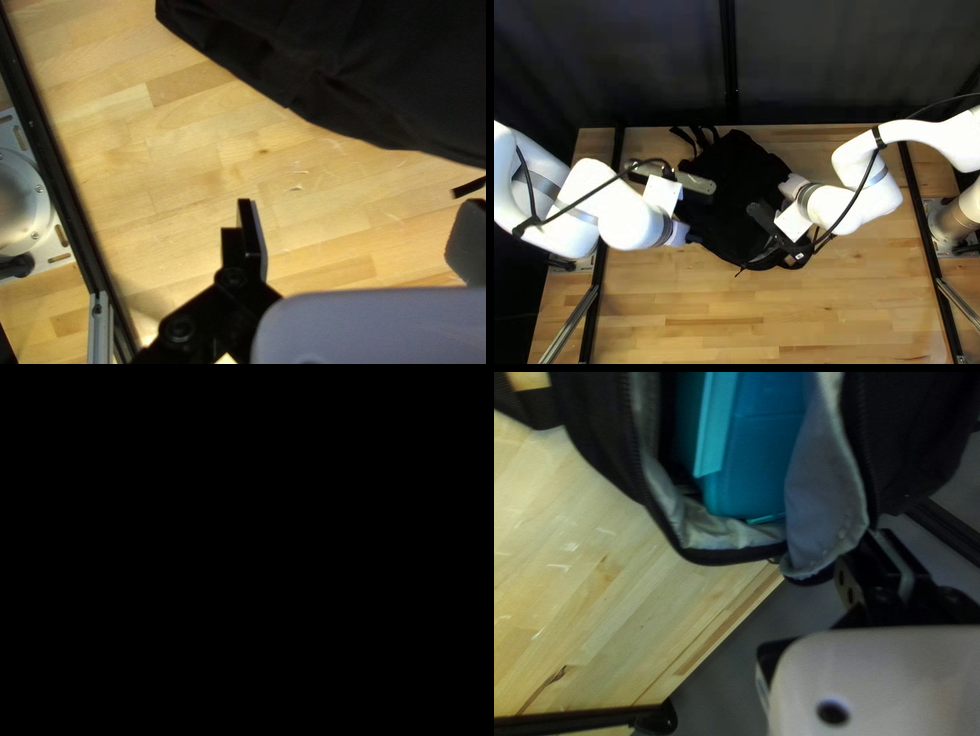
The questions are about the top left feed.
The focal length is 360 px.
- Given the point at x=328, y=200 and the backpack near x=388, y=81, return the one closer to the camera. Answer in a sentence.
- Between the backpack near x=388, y=81 and the point at x=328, y=200, the nearer to the camera turns out to be the backpack near x=388, y=81.
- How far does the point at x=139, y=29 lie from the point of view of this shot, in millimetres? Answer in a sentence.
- Measured from the camera, the point at x=139, y=29 is 368 mm away.
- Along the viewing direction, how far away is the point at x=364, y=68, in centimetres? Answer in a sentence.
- In camera coordinates, the point at x=364, y=68 has a depth of 26.5 cm.
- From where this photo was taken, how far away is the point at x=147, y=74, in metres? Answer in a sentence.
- Seen from the camera, the point at x=147, y=74 lies at a depth of 0.375 m.
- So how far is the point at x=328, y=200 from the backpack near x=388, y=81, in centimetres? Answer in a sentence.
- A straight line from the point at x=328, y=200 to the backpack near x=388, y=81 would be 16.3 cm long.
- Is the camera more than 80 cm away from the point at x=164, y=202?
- No
